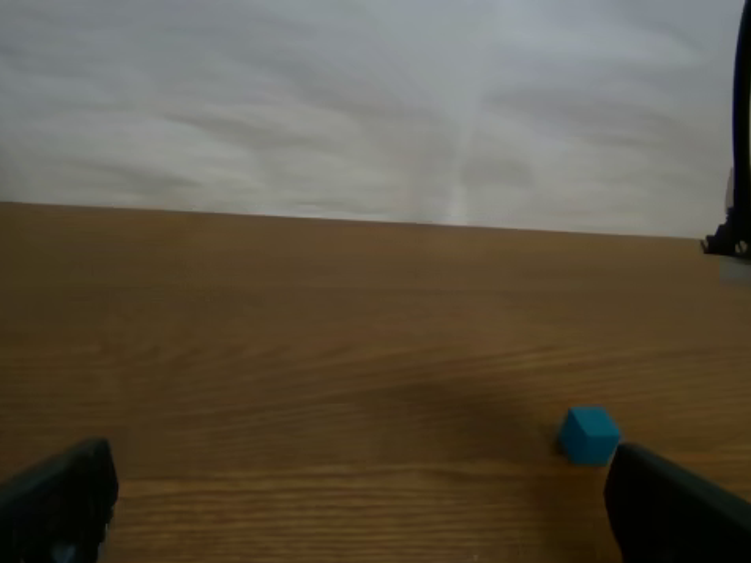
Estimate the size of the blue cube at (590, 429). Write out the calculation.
Physical size ≈ 3.7 cm
Edges: (590, 407), (590, 464)
Apparent size = 464 - 407 = 57 px
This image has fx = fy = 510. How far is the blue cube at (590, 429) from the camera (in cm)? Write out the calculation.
Depth = focal length × physical size / apparent size = 510 × 3.7 / 57 = 33.1 cm
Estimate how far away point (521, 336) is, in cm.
47.0
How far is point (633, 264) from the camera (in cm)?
64.9
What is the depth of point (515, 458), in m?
0.341
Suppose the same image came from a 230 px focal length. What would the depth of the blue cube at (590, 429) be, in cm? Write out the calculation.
Depth = focal length × physical size / apparent size = 230 × 3.7 / 57 = 14.9 cm
